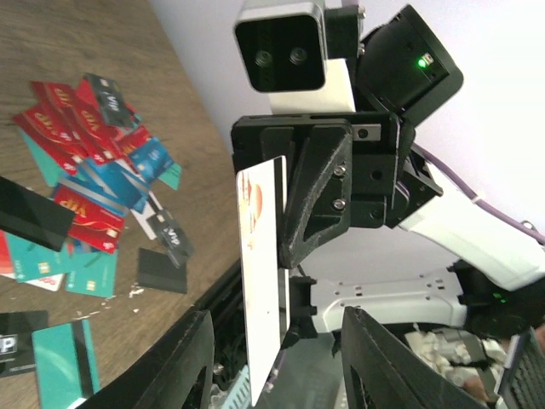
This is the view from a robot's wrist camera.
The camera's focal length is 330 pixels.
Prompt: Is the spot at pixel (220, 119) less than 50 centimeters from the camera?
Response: No

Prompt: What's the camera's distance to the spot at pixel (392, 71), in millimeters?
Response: Somewhere near 231 millimeters.

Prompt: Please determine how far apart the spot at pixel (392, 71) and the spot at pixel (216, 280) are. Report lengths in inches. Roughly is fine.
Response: Looks like 17 inches.

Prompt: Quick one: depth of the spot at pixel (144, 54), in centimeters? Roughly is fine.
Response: Depth: 62 centimeters.

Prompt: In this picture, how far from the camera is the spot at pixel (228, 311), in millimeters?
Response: The spot at pixel (228, 311) sits about 542 millimeters away.

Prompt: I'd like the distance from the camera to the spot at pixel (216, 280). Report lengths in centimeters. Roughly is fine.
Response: Estimated at 56 centimeters.

